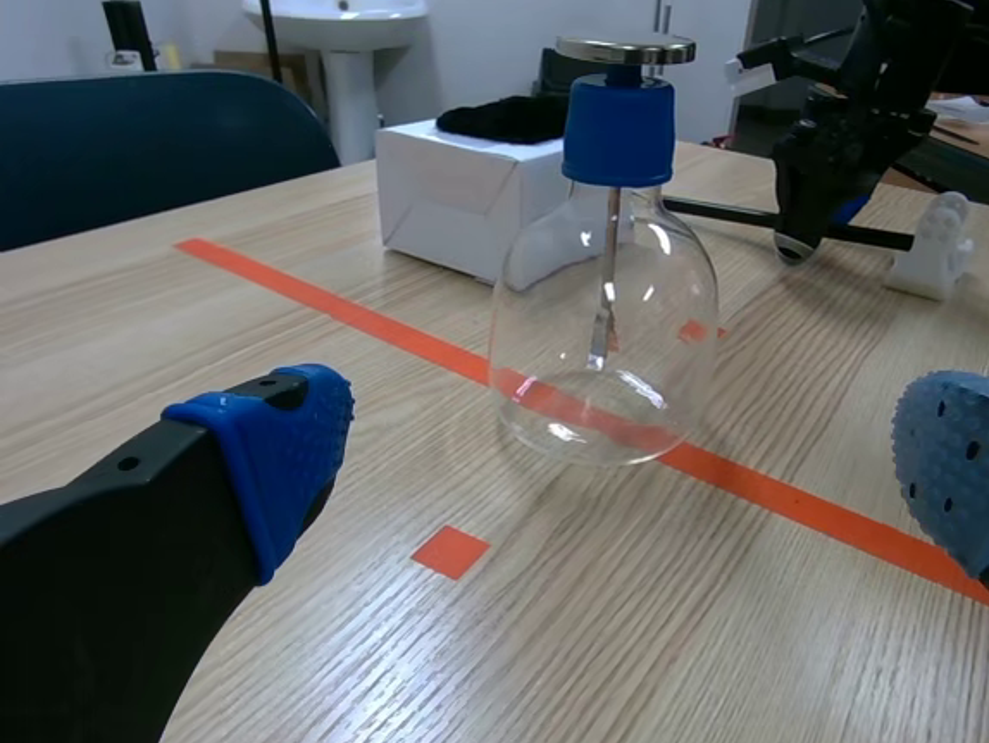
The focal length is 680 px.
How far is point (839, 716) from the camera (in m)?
0.193
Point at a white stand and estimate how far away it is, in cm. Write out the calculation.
Position in the image: (350, 73)
Opposite edges: (329, 109), (377, 104)
Size in pixels = √((377 - 329)² + (109 - 104)²) = 48 px
Real size ≈ 15.6 cm
Distance = focal length × real size / size in pixels = 680 × 15.6 / 48 = 221.0 cm
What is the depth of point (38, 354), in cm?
32.5
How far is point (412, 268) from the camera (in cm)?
44.0
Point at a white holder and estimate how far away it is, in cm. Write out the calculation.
Position in the image: (924, 271)
Opposite edges: (911, 294), (966, 200)
Size in pixels = √((966 - 911)² + (294 - 200)²) = 109 px
Real size ≈ 6.7 cm
Distance = focal length × real size / size in pixels = 680 × 6.7 / 109 = 41.8 cm
